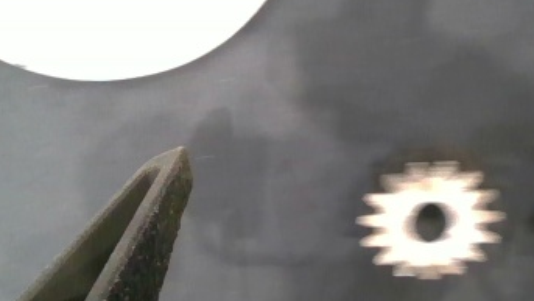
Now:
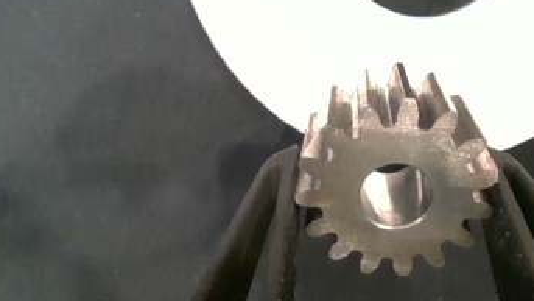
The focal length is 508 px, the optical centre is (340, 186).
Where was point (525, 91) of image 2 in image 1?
out of view
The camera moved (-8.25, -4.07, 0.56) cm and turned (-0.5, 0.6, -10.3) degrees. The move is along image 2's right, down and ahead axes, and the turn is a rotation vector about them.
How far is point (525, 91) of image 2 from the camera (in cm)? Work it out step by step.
Match in image 1: out of view, so can't triangulate
Estimated depth ≈ 14.7 cm
